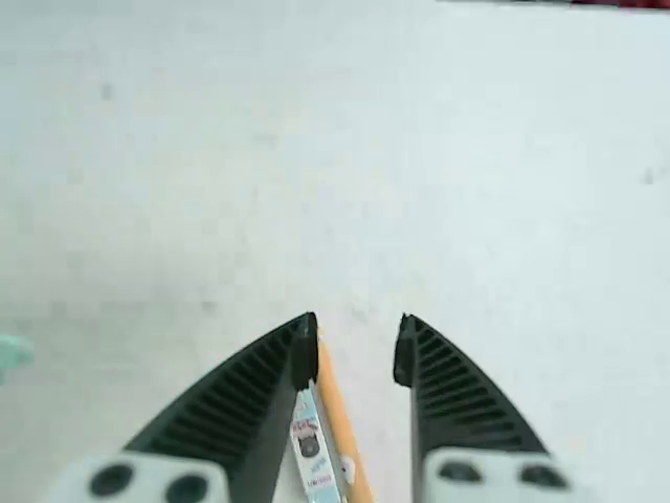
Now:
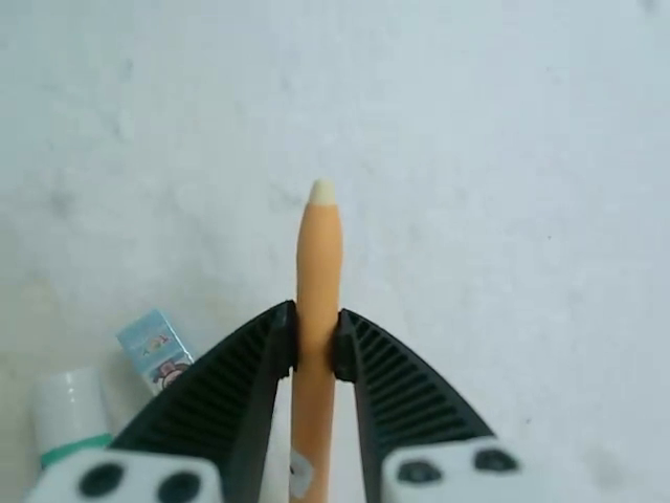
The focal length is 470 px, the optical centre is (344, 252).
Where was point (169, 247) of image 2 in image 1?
hidden
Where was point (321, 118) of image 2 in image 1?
[394, 255]
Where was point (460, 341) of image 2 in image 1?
hidden
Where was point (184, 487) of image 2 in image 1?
on the gripper
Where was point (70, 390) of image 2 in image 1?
hidden
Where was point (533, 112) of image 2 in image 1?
[551, 264]
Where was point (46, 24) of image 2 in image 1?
[208, 164]
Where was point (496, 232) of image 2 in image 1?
[512, 357]
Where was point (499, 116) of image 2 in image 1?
[525, 265]
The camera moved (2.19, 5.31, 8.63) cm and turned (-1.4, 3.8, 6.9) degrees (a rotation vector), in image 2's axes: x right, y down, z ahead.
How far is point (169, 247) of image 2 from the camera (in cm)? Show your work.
In image 1: hidden, so can't triangulate
Depth by eye ~ 18.8 cm
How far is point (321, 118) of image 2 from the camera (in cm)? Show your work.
In image 1: (394, 255)
Lens distortion: small
With the camera's turn undone = (394, 255) rotated by (1.4, -3.8, -6.9) degrees = (362, 239)
Disparity in y = 239 - 118 = 121 px
Pixels from centre = 239 - 252 = -13 px
Depth = (focal length * move down - pixels from centre * move ahead) / disparity = (470 * 5.31 - (-13) * 8.63) / 121 = (2495.7 - (-112.19)) / 121 = 2607.89 / 121 = 21.6 cm
